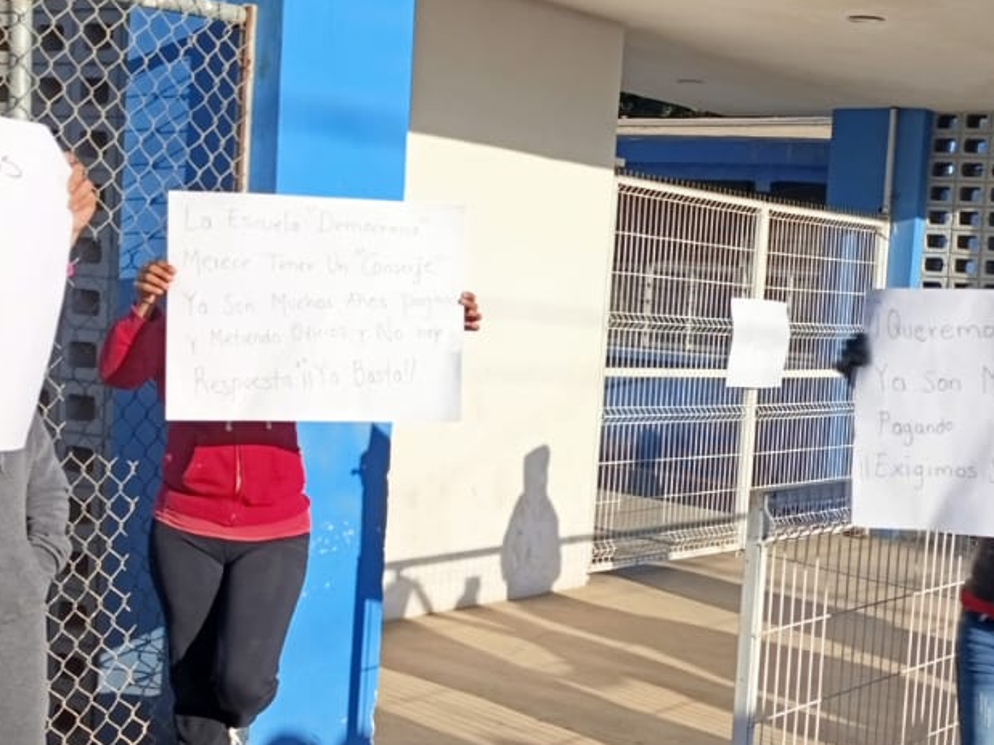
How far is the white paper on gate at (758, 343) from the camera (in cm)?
653.5
